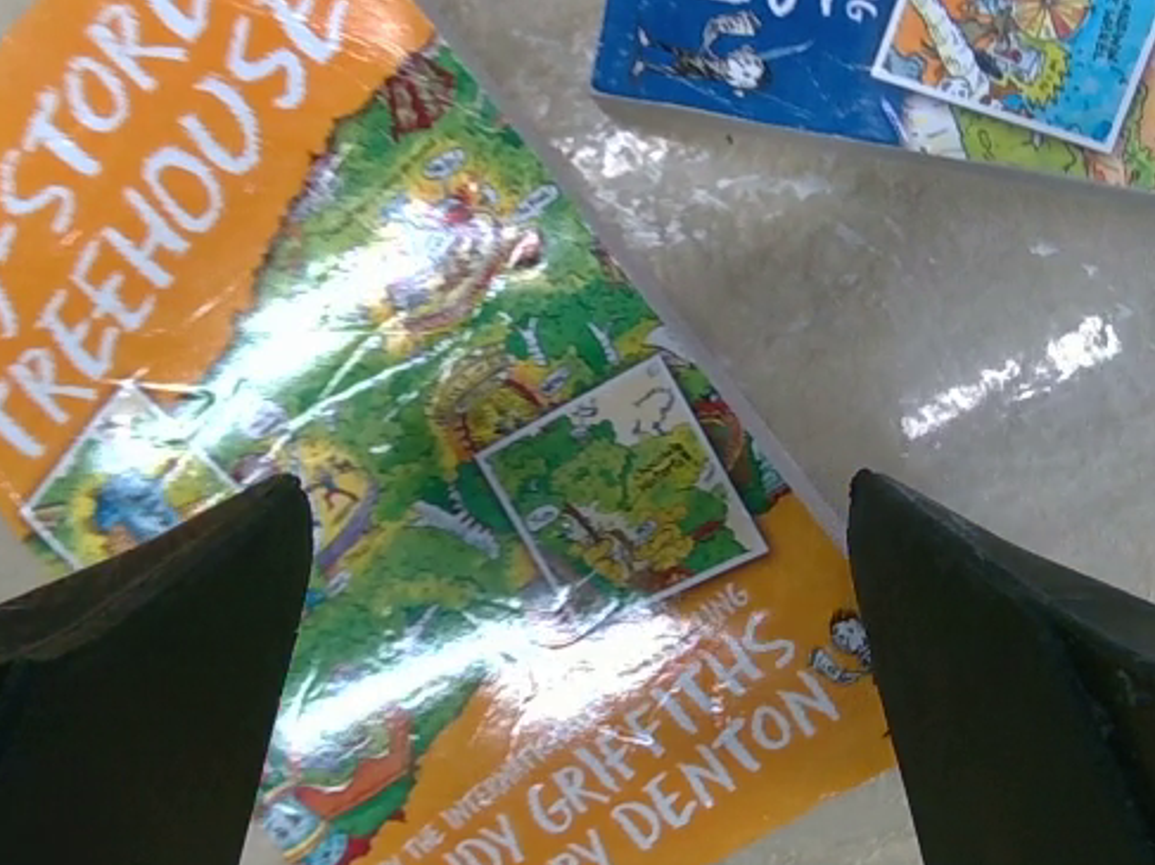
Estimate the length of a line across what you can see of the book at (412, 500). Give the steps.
Physical size ≈ 19.7 cm
Edge pixels: (8, 39), (721, 854)
Apparent size = √((721 − 8)² + (854 − 39)²) = 1083 px
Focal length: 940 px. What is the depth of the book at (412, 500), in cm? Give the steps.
Distance from the camera = focal length × physical size / apparent size = 940 × 19.7 / 1083 = 17.1 cm
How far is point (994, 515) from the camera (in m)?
0.179
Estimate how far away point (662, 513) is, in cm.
16.1
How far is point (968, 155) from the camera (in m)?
0.142
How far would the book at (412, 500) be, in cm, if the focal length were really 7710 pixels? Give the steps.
Distance from the camera = focal length × physical size / apparent size = 7710 × 19.7 / 1083 = 140.2 cm
